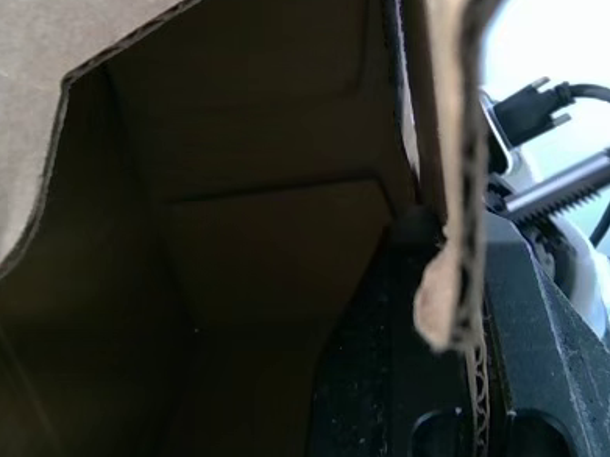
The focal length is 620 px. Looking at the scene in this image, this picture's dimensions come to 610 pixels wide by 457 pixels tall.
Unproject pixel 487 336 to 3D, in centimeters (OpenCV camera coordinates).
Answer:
(2.0, 1.2, 6.6)

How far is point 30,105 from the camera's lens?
2.39 inches

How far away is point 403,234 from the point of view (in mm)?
85

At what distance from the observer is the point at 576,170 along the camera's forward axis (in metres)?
0.197

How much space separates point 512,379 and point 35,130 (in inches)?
2.05

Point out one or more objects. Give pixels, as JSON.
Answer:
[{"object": "cardboard wall", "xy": [442, 116]}]

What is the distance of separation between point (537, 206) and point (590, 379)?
14.7cm

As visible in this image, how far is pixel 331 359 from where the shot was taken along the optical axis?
70 millimetres

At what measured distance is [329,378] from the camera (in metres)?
0.068

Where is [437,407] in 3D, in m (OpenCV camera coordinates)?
(0.014, 0.018, 0.063)

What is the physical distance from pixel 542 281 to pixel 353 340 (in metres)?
0.024

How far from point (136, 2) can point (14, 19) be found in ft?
0.041

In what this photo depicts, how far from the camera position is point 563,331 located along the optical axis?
2.71 inches

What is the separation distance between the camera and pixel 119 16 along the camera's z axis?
60 millimetres

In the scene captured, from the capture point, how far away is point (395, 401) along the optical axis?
6.5 cm
